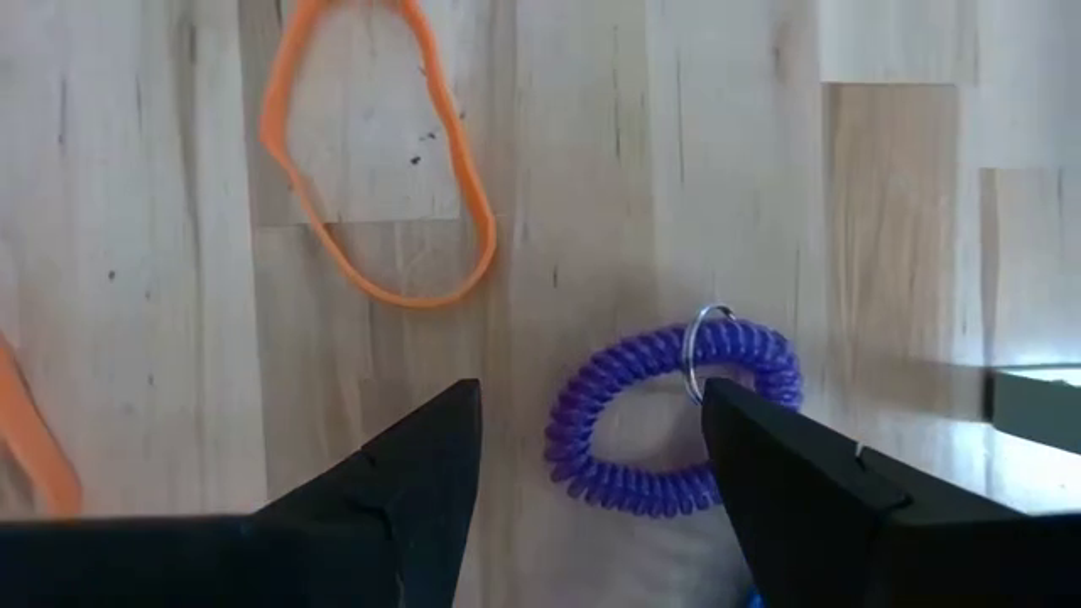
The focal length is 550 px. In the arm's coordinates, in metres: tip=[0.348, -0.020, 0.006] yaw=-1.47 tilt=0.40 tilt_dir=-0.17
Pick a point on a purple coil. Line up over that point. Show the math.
Purple coil: at (737, 343)
Going straight down, the gripper lands at: (593, 388)
Offset right in the picture ~ 0.031 m
Offset up in the picture ~ 0.010 m
Picture right, in the arm's axes = (cos(yaw), sin(yaw)) = (cos(-1.47), sin(-1.47)) = (0.101, -0.995)
Picture up, in the arm's axes = (-sin(yaw), cos(yaw)) = (0.995, 0.101)
Move = offset right * picture right + offset up * picture up = 0.031 * (0.101, -0.995) + 0.010 * (0.995, 0.101) = (0.013, -0.030) m
New position = tip + move = (0.348, -0.020) + (0.013, -0.030) = (0.361, -0.050) m
Distance to move = sqrt(0.013**2 + (-0.030)**2) = 0.033 m
Lined up already (within 0.02 m)? 0.033 >= 0.02, so no
